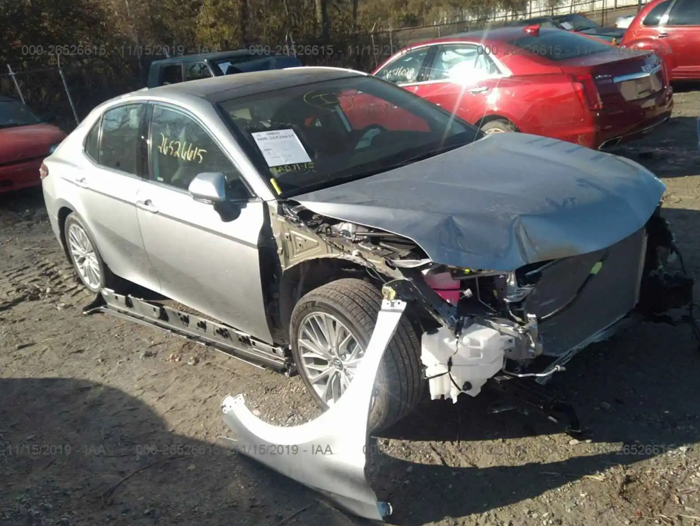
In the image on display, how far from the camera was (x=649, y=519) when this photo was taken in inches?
114

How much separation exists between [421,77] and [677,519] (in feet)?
22.2

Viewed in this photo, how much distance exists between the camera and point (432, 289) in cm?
323

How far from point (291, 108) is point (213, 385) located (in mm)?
1802

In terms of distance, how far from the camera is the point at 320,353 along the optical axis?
3667 millimetres

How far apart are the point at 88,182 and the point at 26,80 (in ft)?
45.3

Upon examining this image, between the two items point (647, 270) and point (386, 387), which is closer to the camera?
point (386, 387)

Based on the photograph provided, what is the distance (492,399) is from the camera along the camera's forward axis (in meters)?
3.75

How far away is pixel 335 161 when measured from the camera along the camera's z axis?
13.7 ft

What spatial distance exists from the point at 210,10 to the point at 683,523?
1980 cm

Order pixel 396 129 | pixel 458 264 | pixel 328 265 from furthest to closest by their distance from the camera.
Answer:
1. pixel 396 129
2. pixel 328 265
3. pixel 458 264

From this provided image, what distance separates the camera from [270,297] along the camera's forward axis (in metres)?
3.95

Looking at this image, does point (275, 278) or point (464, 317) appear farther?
point (275, 278)

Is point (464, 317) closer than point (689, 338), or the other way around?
point (464, 317)

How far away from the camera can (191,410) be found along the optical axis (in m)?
4.16

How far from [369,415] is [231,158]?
1.78 metres

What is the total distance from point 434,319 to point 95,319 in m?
3.52

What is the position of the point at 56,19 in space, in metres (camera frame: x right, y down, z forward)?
(-7.81, -6.47, 18.91)

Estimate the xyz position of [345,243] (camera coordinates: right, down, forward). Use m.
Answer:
(-0.02, -0.09, 3.48)

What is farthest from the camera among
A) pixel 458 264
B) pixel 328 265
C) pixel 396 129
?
pixel 396 129

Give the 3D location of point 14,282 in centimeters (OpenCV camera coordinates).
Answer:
(-328, 19, 687)

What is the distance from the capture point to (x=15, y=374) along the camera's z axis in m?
4.91

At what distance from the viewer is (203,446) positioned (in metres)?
3.79
